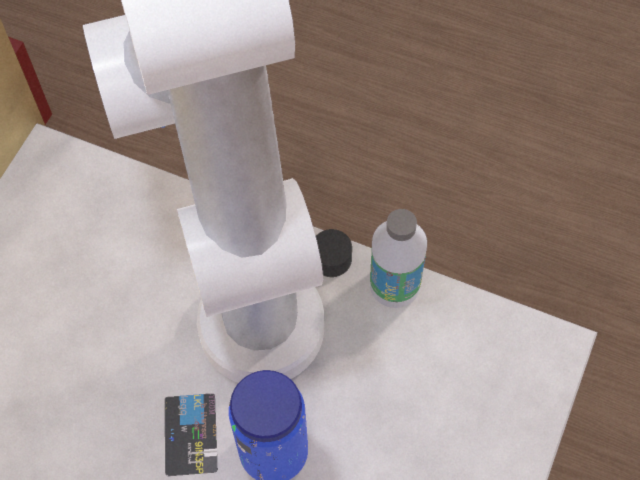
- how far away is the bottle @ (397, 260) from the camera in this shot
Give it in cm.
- 112.6 cm.
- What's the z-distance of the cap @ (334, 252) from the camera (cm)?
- 122.1 cm.
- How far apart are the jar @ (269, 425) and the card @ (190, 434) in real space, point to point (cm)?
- 17.9 cm.
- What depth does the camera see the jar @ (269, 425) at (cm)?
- 100.4 cm.
